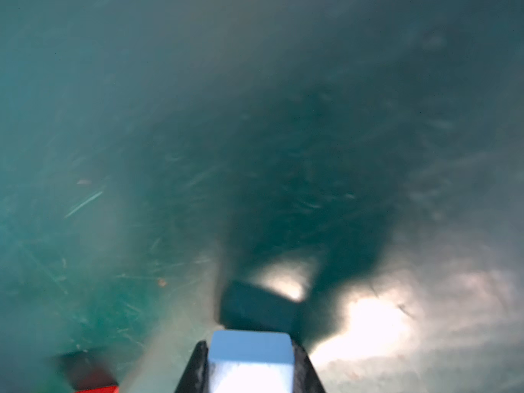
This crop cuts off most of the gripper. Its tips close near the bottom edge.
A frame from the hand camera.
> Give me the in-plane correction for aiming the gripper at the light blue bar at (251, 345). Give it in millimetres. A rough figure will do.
Move 0 mm right and 15 mm up to align with the light blue bar at (251, 345).
